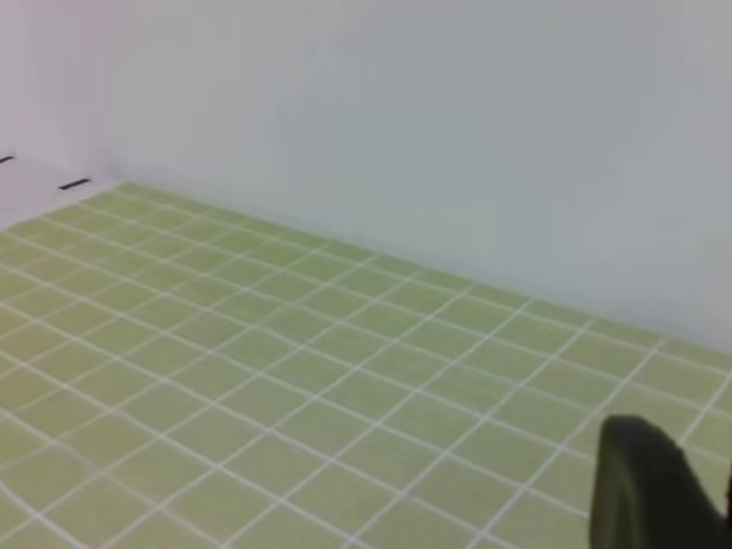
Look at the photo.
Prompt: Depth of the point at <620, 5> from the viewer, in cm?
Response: 50.9cm

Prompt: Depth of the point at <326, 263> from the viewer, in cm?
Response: 69.8cm

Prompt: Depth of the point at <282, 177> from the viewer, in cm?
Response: 75.4cm

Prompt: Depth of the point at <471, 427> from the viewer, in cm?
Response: 49.0cm

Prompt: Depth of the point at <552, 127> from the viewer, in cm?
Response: 56.8cm

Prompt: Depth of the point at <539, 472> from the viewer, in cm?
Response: 45.2cm

